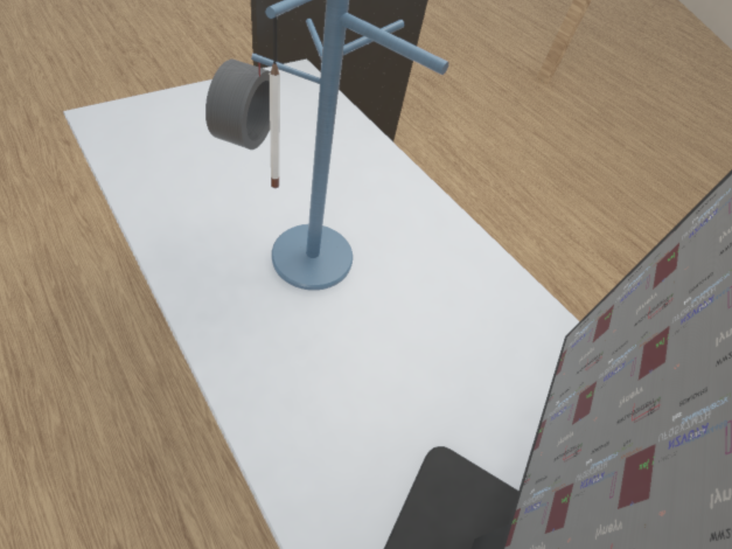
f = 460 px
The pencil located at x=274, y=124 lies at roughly 421 millimetres from the camera.
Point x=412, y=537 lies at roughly 561 millimetres from the camera.
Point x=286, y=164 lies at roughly 929 millimetres from the camera.
